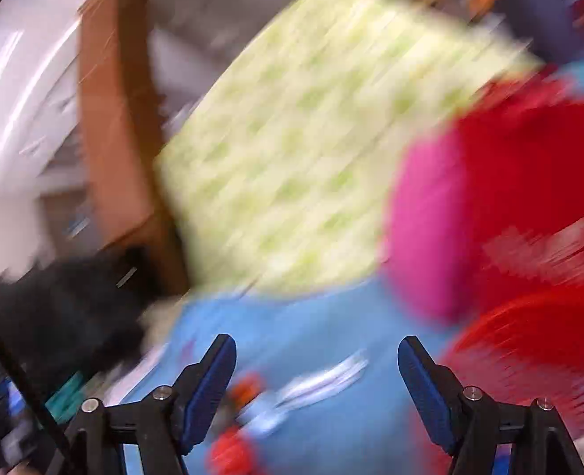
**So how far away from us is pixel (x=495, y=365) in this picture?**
188 millimetres

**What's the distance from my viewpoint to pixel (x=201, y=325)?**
755 millimetres

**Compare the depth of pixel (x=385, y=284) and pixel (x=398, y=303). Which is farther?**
Pixel (x=385, y=284)

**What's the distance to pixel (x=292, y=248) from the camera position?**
1010 millimetres

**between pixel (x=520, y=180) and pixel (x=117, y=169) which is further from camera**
Pixel (x=117, y=169)

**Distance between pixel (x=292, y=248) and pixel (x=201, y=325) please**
435 millimetres

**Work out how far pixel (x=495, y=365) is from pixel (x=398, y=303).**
368 millimetres

